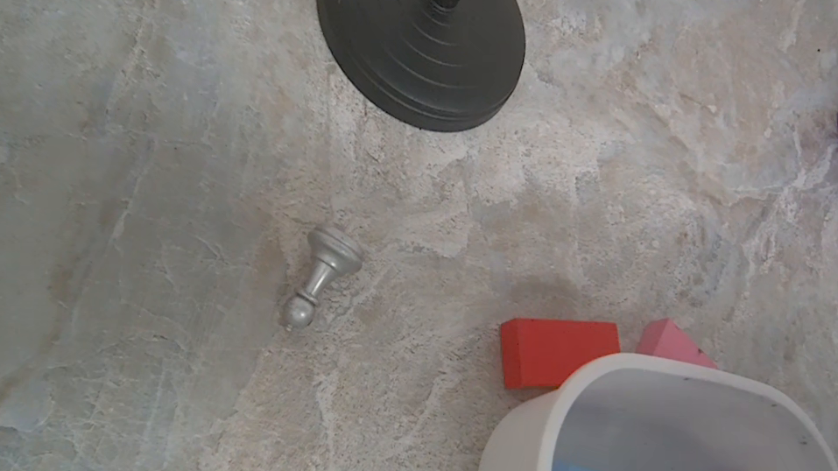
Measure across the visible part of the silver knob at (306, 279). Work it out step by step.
Actual span ≈ 3.6 cm
Edge pixels: (282, 307), (347, 236)
Span in the image = √((347 − 282)² + (307 − 236)²) = 96 px
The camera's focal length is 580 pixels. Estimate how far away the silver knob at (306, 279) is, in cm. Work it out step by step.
Depth = focal length × actual span ÷ span in the image = 580 × 3.6 ÷ 96 = 21.8 cm
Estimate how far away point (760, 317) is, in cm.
35.3
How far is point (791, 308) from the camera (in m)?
0.367
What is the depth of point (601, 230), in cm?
31.8
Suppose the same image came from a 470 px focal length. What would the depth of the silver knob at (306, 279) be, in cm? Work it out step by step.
Depth = focal length × actual span ÷ span in the image = 470 × 3.6 ÷ 96 = 17.6 cm
